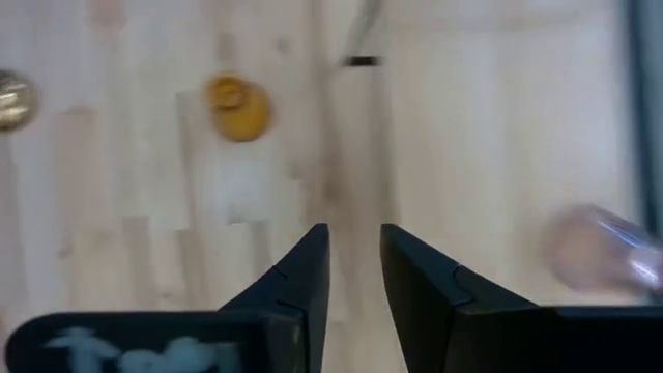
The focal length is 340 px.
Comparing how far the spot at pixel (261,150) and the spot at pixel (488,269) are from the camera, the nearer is the spot at pixel (488,269).
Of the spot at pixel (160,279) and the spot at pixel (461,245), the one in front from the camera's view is the spot at pixel (461,245).
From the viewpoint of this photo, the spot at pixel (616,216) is 0.26 m away.
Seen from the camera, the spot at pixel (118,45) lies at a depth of 0.37 m.
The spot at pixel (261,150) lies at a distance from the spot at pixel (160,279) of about 0.19 m.
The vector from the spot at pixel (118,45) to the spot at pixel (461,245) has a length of 0.41 m.
